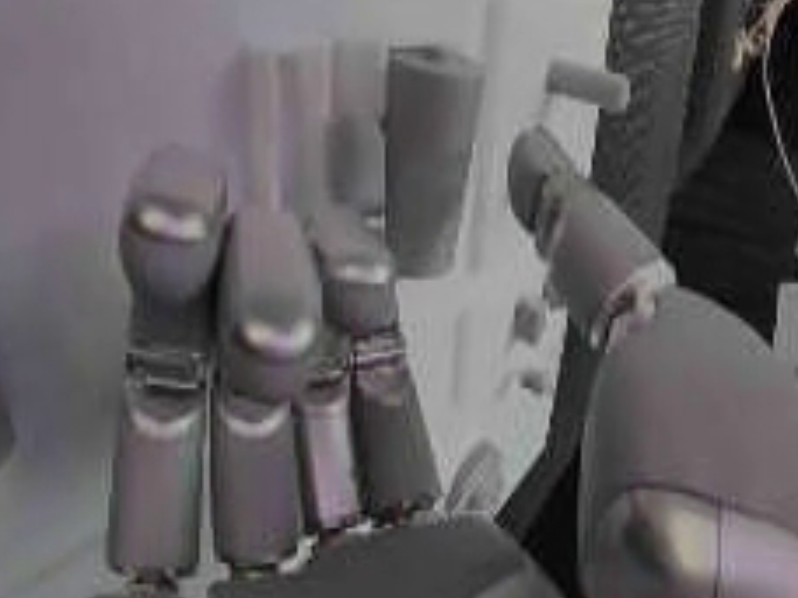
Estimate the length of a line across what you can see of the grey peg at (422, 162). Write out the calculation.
Real span ≈ 2.7 cm
Edges: (387, 160), (470, 166)
Span in pixels = sqrt((470 - 387)^2 + (166 - 160)^2) = 83 px
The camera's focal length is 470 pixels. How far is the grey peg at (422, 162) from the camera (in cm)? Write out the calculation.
Depth = focal length * real span / span in pixels = 470 * 2.7 / 83 = 15.3 cm
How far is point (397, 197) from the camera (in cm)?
14.7
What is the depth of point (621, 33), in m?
0.332
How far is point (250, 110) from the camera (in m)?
0.119
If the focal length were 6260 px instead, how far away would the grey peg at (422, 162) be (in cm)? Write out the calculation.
Depth = focal length * real span / span in pixels = 6260 * 2.7 / 83 = 203.6 cm
